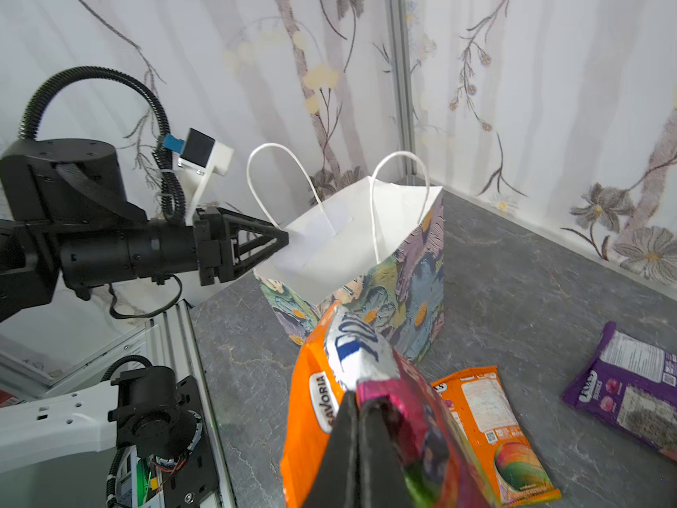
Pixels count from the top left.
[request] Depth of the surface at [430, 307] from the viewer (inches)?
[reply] Approx. 17.0 in.
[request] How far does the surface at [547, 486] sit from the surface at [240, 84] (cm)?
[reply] Approx. 76.6 cm.
